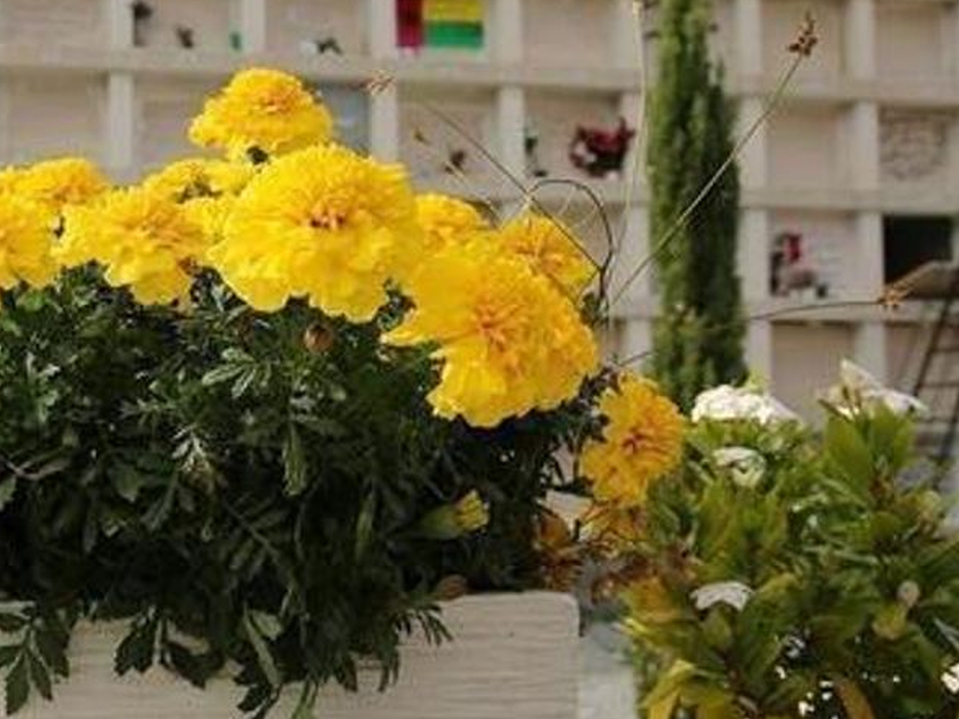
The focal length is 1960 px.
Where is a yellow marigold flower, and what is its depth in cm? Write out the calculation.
Pixel: (494, 336)
Opposite edges: (413, 277), (574, 393)
Span in the image = √((574 − 413)² + (393 − 277)²) = 198 px
Actual span ≈ 7.5 cm
Depth = focal length × actual span / span in the image = 1960 × 7.5 / 198 = 74.2 cm
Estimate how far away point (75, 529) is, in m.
0.834
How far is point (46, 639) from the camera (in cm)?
81.1
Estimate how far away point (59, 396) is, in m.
0.836
